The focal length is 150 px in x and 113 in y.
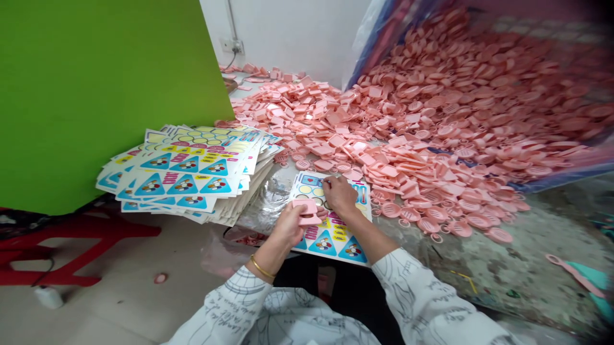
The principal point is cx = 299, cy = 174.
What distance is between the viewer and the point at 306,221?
13.21 inches

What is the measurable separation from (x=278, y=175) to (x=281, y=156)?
9.7cm

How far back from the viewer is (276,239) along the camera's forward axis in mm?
268

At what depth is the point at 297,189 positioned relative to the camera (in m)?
0.426

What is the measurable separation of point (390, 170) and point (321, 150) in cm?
23.0

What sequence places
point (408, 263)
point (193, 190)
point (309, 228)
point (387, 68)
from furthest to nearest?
point (387, 68)
point (309, 228)
point (193, 190)
point (408, 263)

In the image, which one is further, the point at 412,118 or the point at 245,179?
the point at 412,118

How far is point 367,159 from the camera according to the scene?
51.0 centimetres

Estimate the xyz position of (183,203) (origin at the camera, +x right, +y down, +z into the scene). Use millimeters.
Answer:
(-229, 75, 302)

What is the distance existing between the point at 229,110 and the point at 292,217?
1.881 ft

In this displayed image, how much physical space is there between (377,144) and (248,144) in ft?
1.754

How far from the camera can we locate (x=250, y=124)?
584 millimetres

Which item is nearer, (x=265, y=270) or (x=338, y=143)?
(x=265, y=270)

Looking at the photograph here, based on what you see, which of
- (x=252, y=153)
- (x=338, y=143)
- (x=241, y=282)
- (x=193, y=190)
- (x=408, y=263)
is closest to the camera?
(x=241, y=282)

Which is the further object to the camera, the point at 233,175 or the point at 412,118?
the point at 412,118

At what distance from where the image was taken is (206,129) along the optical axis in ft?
1.567

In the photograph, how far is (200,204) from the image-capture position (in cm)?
30.0

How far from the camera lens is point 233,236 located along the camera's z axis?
781 millimetres

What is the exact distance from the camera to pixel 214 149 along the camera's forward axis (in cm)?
38.9

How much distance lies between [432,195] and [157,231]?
1.366 meters

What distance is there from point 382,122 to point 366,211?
20.01 inches

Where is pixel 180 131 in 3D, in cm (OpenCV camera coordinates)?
(-34.1, -16.6, 44.3)

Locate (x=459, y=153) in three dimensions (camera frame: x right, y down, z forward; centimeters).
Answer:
(60.0, -10.4, 56.5)
